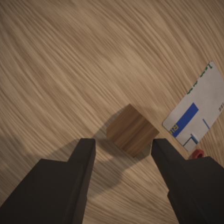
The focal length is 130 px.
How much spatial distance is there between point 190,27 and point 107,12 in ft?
0.257

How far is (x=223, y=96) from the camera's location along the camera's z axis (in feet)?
0.353

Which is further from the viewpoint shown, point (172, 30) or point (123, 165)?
point (123, 165)

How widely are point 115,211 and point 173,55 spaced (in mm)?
193

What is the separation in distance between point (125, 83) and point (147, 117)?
3.5 centimetres

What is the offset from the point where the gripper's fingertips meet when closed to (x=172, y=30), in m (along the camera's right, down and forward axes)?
(0.043, -0.101, -0.014)

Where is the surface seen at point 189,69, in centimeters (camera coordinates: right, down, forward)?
(7.1, -3.9, 10.0)

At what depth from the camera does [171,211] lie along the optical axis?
15.1 cm

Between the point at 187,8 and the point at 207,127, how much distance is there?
126 mm

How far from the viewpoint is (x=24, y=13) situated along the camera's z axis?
0.079 metres

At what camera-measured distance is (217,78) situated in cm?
10.2

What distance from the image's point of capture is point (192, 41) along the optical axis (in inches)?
3.69

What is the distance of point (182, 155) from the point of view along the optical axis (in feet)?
0.401

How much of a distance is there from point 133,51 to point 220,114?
120mm

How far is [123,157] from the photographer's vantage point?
0.118 meters

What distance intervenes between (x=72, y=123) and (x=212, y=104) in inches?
5.52

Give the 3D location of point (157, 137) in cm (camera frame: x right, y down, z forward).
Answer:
(4.3, 2.4, 11.5)

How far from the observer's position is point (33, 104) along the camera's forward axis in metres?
0.101

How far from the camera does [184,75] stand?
0.333 ft

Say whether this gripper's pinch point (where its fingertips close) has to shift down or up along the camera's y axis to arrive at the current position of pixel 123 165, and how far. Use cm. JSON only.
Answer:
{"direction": "down", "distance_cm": 2.2}

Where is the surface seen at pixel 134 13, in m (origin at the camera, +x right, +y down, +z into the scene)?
(0.019, -0.083, 0.087)

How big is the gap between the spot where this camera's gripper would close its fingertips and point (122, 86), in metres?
0.050
